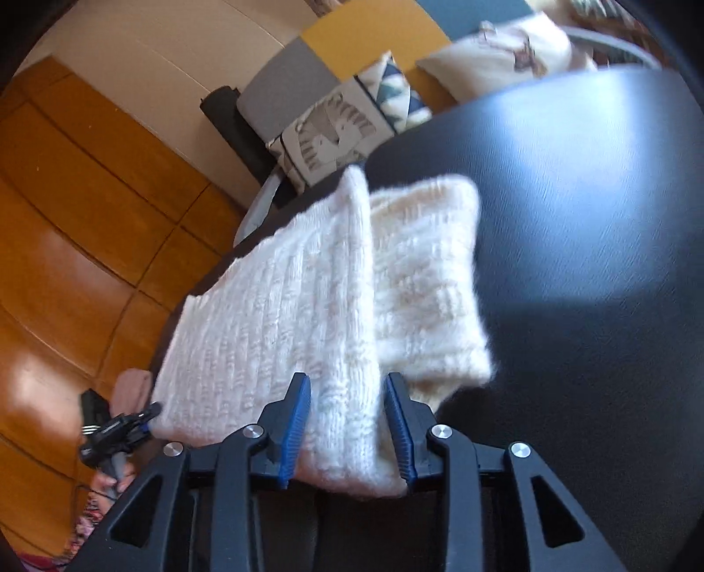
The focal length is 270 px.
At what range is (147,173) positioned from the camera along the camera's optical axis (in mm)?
941

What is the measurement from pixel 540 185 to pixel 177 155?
1.633 m

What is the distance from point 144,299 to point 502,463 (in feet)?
3.857

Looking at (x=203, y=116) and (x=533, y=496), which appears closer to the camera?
(x=533, y=496)

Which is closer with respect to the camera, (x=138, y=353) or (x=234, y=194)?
(x=138, y=353)

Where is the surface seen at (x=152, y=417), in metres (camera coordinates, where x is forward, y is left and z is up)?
(0.302, 0.293, -0.166)

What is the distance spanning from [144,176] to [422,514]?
1.513m

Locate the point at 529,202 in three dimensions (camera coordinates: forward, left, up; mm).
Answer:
(160, -137, 79)

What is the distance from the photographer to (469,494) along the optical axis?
0.050 meters

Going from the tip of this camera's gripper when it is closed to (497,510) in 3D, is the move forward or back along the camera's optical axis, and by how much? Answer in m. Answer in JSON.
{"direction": "back", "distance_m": 0.073}

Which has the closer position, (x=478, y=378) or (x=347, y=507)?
(x=478, y=378)

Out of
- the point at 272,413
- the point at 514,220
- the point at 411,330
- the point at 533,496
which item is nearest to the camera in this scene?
the point at 533,496

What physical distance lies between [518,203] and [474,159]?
0.298 ft

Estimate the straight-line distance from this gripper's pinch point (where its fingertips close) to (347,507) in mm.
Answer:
98

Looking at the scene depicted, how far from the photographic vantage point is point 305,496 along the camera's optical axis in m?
0.168

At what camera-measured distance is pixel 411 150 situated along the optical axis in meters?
0.308

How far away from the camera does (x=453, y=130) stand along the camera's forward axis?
10.86 inches

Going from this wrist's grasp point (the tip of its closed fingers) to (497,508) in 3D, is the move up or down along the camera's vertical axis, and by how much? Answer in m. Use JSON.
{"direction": "down", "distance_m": 0.026}

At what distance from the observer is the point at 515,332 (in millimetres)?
129

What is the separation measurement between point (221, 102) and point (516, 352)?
1269 millimetres

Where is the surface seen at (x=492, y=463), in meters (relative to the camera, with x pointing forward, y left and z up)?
(0.064, -0.044, -0.048)

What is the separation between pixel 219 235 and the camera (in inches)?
49.97

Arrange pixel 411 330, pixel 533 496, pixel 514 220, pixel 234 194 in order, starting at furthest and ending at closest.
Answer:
pixel 234 194, pixel 514 220, pixel 411 330, pixel 533 496

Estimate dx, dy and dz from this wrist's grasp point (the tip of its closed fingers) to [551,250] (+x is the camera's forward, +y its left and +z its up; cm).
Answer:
(0.5, -12.8, 7.2)

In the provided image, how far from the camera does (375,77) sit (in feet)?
1.834

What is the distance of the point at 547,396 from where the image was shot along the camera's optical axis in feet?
0.336

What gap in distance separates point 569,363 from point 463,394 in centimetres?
6.2
